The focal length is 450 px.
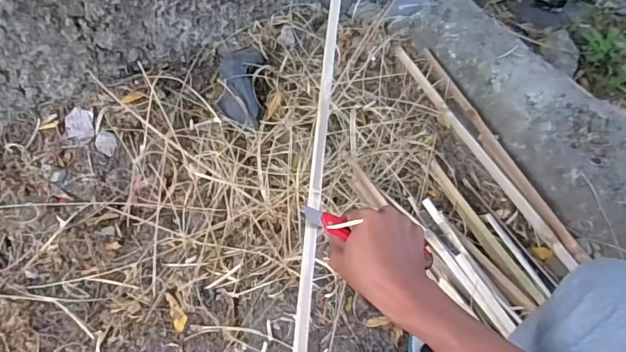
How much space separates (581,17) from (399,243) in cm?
147.4

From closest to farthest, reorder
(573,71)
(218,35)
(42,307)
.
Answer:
1. (42,307)
2. (218,35)
3. (573,71)

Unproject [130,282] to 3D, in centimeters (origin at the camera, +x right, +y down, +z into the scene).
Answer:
(-34.6, 20.1, 85.6)

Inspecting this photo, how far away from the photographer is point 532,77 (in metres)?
0.956

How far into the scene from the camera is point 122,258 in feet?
2.912

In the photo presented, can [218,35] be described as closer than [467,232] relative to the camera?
No

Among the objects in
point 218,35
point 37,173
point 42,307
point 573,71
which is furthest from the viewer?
point 573,71

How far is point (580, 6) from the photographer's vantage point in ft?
5.166

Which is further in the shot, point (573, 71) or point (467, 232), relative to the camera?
point (573, 71)

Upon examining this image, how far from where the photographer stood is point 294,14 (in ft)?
3.608

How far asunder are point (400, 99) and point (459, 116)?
5.27 inches

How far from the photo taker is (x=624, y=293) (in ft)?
1.303

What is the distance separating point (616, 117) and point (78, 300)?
1.093 metres

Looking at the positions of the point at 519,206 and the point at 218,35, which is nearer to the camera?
the point at 519,206

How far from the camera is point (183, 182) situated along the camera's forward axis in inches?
37.19

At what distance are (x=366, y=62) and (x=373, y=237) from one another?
69.0cm

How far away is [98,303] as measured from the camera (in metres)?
0.832

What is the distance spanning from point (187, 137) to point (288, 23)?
0.369 m

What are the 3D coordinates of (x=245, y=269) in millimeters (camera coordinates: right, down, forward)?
(-129, 179, 866)

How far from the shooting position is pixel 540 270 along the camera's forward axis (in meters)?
0.816

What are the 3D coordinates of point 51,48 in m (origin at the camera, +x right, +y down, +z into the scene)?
(-0.506, -0.247, 0.872)

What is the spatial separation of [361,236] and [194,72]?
2.389 ft

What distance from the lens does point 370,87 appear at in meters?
1.030
